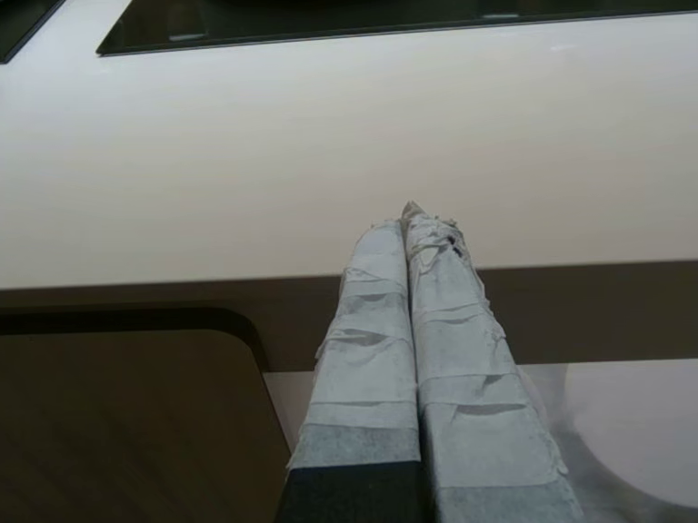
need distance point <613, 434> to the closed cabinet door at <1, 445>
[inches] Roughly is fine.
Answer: 23 inches
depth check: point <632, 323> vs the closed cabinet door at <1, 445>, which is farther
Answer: The closed cabinet door at <1, 445>
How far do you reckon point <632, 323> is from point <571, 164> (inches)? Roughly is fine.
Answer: 4 inches
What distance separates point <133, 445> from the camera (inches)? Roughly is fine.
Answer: 16 inches
